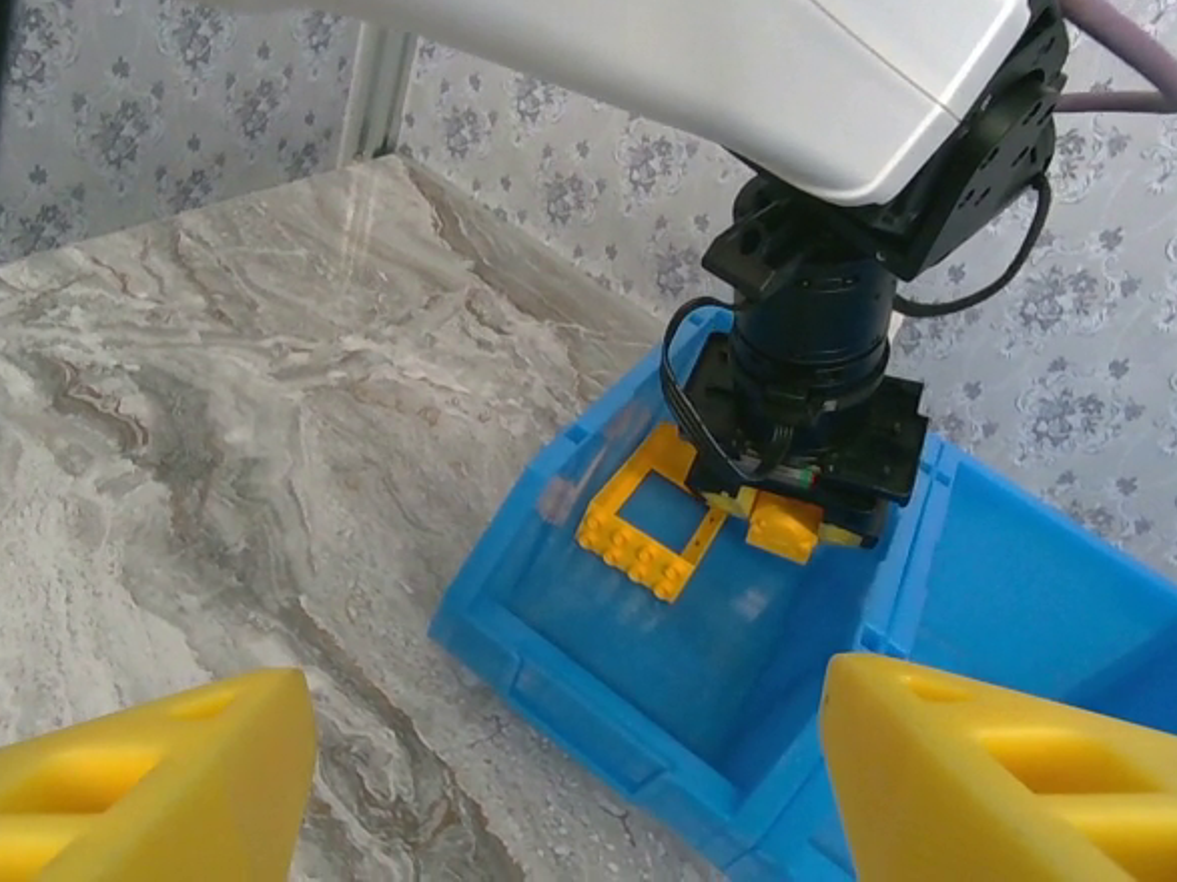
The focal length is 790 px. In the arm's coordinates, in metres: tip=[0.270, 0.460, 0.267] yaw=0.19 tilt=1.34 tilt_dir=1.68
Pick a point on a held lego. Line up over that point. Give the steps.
Held lego: at (780, 528)
Where the gripper would land: below the picture
Offset right in the picture ≈ 0.152 m
Offset up in the picture ≈ 0.188 m
Picture right, in the arm's axes = (cos(yaw), sin(yaw)) = (cos(0.19), sin(0.19)) = (0.982, 0.189)
Picture up, in the arm's axes = (-sin(yaw), cos(yaw)) = (-0.189, 0.982)
Move = offset right × picture right + offset up × picture up = 0.152 × (0.982, 0.189) + 0.188 × (-0.189, 0.982) = (0.114, 0.213) m
Target = tip + move = (0.270, 0.460) + (0.114, 0.213) = (0.384, 0.673) m
Distance to move = √(0.114² + 0.213²) = 0.242 m
Lined up before the move (within 0.02 m)? 0.242 ≥ 0.02, so no
